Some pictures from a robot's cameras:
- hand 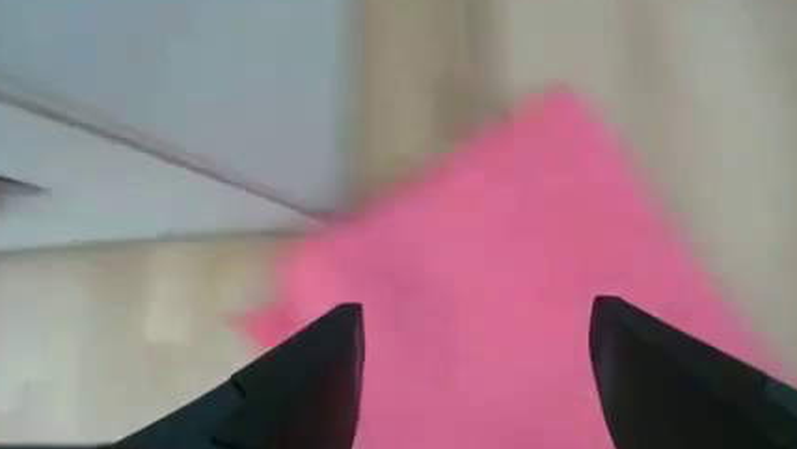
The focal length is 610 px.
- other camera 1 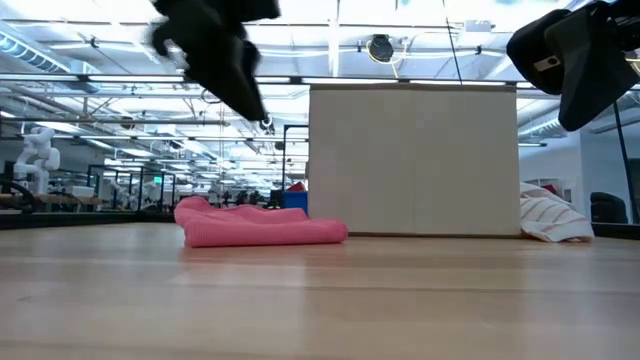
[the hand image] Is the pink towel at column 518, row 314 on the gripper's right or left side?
Right.
